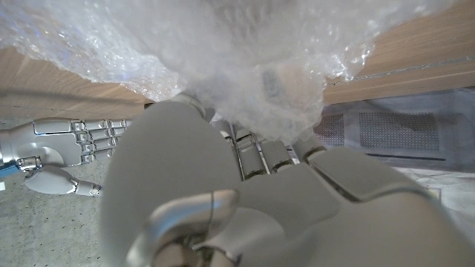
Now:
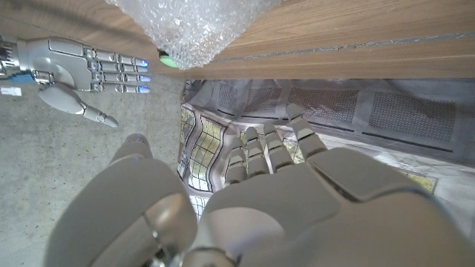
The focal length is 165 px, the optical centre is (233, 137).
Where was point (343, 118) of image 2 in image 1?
[335, 142]
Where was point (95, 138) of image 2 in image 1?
[82, 204]
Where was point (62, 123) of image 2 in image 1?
[44, 196]
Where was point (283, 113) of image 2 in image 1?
hidden
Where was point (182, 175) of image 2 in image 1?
hidden
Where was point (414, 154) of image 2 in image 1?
[411, 168]
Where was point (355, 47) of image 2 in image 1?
[335, 83]
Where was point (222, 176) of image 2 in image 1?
hidden
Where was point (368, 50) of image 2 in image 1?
[346, 84]
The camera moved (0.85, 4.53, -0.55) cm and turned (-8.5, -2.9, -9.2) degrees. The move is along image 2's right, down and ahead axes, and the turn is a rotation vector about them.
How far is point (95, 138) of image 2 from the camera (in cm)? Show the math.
Match in image 1: (82, 204)
Lens distortion: small, but non-square pixels can throw off triangulation
Depth by eye ≈ 75.6 cm
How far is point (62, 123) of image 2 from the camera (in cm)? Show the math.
Match in image 1: (44, 196)
Lens distortion: small, but non-square pixels can throw off triangulation
Depth by eye ≈ 66.3 cm
